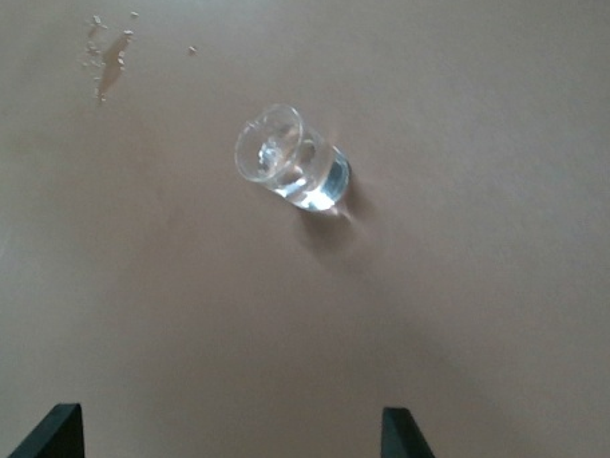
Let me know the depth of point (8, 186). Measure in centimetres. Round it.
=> 58
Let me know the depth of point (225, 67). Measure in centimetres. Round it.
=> 43
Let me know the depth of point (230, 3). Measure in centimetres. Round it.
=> 45
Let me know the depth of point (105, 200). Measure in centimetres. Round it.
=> 47
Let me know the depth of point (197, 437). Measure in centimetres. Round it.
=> 33
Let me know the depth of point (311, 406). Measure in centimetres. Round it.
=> 29
